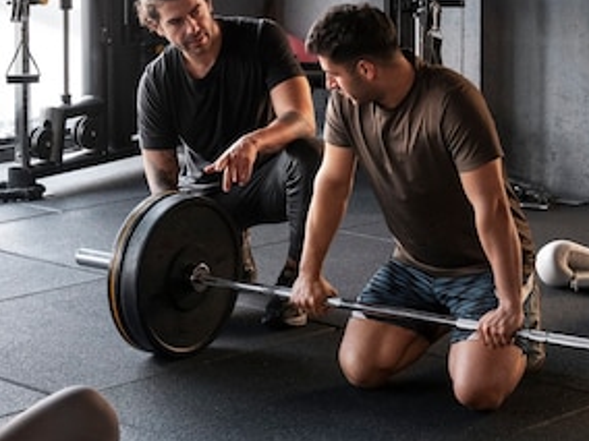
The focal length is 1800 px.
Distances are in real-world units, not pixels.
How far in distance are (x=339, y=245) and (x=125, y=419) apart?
1804 millimetres

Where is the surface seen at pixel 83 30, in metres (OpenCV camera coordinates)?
(-0.78, -0.71, 6.71)

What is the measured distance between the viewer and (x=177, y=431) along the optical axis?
363 centimetres

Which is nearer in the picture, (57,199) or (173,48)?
(173,48)

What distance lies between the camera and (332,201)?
3848mm

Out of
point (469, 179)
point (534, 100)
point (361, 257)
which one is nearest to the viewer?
point (469, 179)

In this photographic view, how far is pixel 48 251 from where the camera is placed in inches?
210

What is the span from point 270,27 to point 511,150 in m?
2.01

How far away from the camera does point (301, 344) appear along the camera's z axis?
14.2 feet

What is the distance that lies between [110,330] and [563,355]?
1.10 meters

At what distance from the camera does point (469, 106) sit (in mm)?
3618

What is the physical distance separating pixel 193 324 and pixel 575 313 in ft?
3.44

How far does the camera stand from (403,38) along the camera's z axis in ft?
21.0

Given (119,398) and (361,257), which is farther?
(361,257)

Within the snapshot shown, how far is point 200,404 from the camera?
3.82 m

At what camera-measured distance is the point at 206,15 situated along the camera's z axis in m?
4.33

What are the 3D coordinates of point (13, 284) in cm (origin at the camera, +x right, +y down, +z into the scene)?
(-77, 18, 494)

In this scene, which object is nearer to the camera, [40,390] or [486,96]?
[40,390]

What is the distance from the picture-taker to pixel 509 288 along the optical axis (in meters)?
3.52

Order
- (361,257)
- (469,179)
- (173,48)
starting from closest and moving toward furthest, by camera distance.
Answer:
(469,179) → (173,48) → (361,257)

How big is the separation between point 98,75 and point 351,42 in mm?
3321

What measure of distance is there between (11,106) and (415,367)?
3.22 meters

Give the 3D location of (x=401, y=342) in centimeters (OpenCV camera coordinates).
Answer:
(23, 27, 391)
